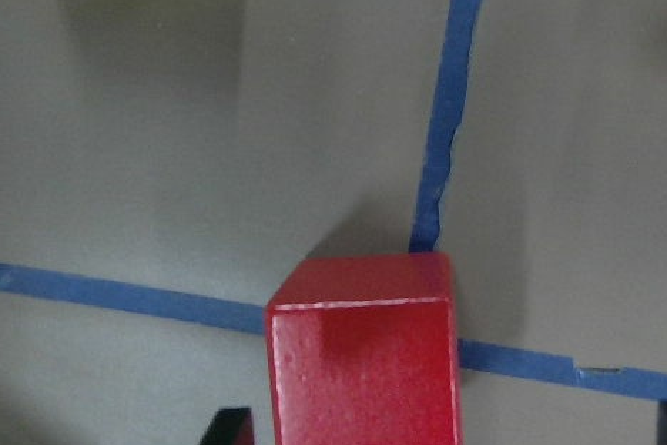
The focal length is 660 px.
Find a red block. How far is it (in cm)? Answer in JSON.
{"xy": [359, 328], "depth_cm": 17.1}
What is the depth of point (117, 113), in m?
0.217
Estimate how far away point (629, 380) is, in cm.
22.0
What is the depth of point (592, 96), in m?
0.208
